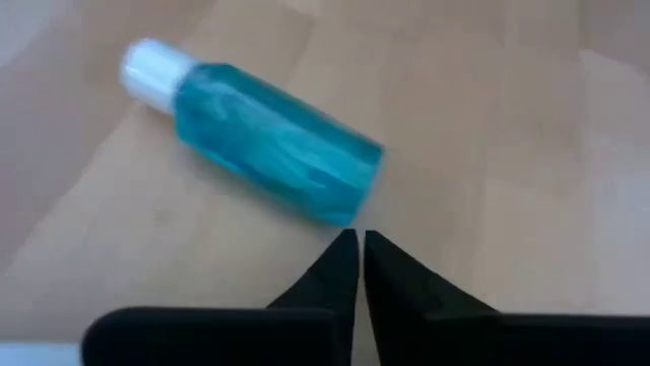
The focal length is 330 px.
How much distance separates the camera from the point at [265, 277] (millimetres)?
106 millimeters

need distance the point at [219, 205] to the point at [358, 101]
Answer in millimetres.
73 millimeters

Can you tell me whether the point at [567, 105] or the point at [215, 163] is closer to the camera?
the point at [215, 163]

